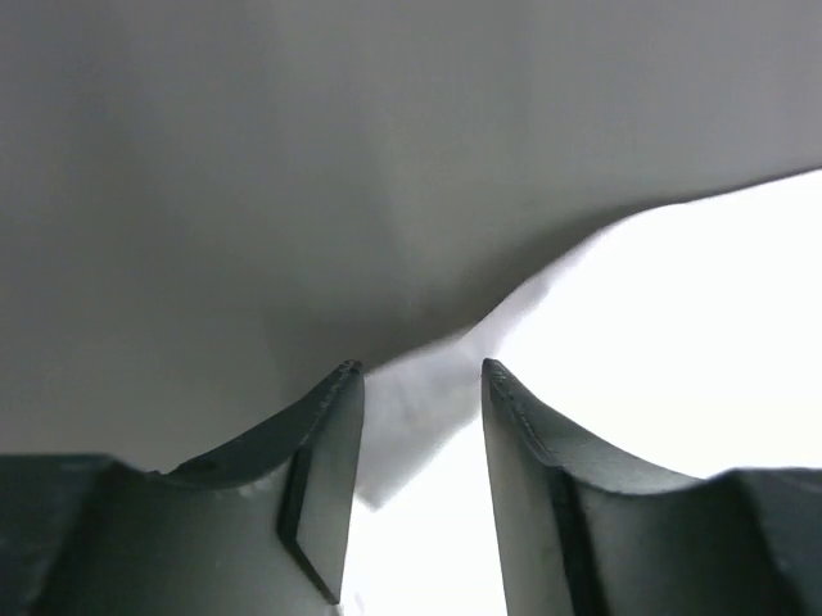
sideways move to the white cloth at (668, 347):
right: 105 millimetres
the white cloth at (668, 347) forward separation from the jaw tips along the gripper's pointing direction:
43 millimetres
